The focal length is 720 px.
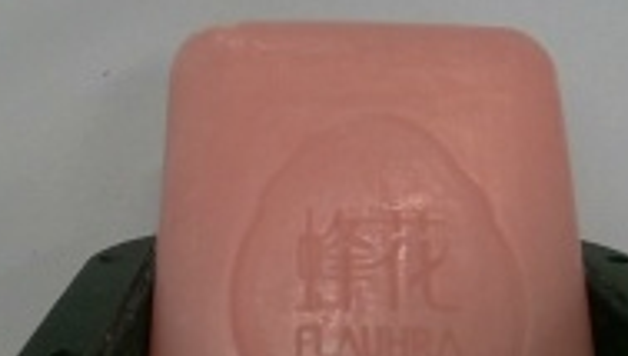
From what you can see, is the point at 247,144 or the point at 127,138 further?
the point at 127,138

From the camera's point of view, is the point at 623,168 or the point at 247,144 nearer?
the point at 247,144

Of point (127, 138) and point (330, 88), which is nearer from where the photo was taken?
point (330, 88)

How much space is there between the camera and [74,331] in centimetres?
7.2

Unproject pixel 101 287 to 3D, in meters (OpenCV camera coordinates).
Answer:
(-0.025, 0.013, 0.081)

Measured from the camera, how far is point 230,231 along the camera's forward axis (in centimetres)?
8.1

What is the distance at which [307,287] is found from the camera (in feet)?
0.26

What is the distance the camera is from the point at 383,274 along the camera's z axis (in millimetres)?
79

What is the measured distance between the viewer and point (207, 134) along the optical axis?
86mm

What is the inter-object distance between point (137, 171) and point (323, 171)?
0.05 meters

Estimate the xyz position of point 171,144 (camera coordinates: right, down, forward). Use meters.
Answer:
(-0.017, -0.004, 0.088)

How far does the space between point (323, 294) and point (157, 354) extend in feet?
0.07

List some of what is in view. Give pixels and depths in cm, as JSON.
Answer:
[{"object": "soap bar", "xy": [373, 351], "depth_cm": 7.6}]

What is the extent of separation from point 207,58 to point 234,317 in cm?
3.3

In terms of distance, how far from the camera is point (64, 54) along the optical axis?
0.13m

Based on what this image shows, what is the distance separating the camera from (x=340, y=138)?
85 millimetres

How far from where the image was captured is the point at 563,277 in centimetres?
8.3
